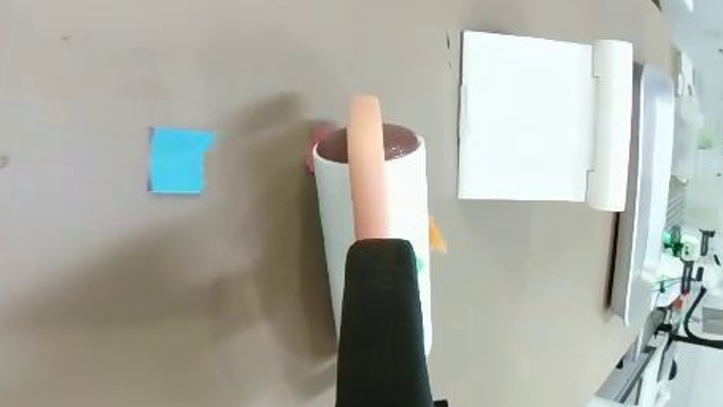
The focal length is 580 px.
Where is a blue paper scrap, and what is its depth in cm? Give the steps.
Pixel: (178, 161)
Opposite edges: (178, 194), (183, 128)
Apparent span = sqrt((183 - 178)^2 + (194 - 128)^2) = 66 px
Actual span ≈ 2.3 cm
Distance = focal length * actual span / apparent span = 580 * 2.3 / 66 = 20.2 cm
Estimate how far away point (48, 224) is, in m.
0.16
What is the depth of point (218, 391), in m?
0.23
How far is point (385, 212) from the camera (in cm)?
18.6
